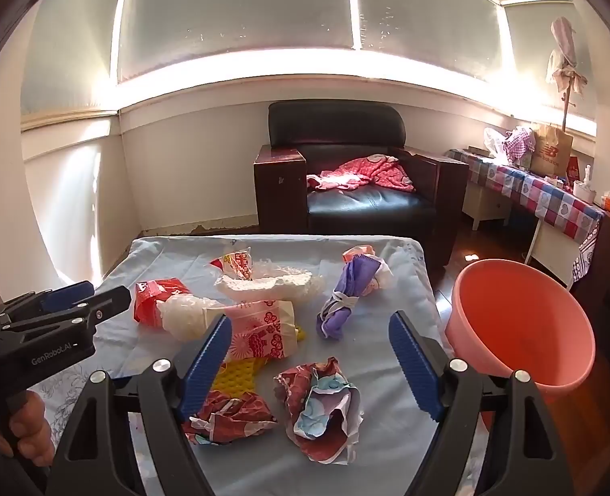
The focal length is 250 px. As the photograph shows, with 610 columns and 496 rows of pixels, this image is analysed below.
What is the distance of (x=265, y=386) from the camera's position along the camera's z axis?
0.201m

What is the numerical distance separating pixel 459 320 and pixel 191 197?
5.488 feet

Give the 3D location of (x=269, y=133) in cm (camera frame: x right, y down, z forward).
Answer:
(-19.8, -63.0, 125.1)

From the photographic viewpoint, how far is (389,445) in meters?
0.139

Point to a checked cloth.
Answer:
(551, 193)

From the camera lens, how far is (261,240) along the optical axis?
0.415m

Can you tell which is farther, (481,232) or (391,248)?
(481,232)

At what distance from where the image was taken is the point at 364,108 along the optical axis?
4.164 feet

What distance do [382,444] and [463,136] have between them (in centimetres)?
211.8

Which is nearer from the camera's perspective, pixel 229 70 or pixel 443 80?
pixel 229 70

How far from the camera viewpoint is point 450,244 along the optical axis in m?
1.054

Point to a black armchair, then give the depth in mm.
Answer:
(362, 177), 1178 mm

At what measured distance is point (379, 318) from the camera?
26.9 centimetres

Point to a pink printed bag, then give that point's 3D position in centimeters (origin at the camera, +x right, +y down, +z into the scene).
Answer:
(265,330), at (-3.6, 7.4, 21.3)

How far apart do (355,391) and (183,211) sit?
1.709 m

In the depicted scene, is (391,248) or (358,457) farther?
(391,248)

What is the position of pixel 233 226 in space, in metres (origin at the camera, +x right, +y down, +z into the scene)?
(-0.493, -0.151, 1.661)

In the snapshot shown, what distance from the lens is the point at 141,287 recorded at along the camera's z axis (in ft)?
0.848

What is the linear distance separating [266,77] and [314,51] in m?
0.350

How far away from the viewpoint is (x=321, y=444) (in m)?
0.134

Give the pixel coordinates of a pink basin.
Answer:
[523,326]

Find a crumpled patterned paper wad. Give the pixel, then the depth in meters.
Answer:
[322, 406], 0.166 meters

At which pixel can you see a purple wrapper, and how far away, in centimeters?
(346, 302), 25.5 centimeters
